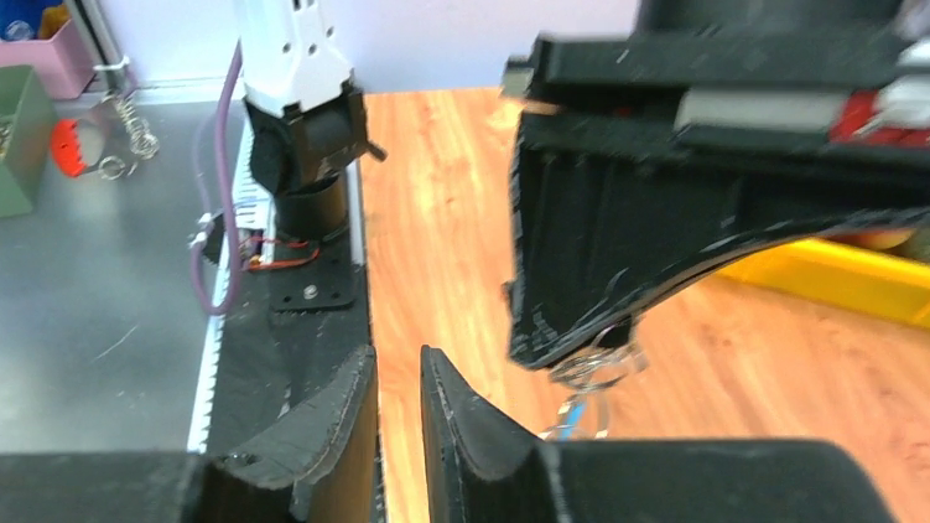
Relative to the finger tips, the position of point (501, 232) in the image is higher.
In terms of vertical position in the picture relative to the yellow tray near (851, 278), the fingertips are further down.
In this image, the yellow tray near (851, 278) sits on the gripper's right.
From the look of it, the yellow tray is 41.1 cm from the camera.
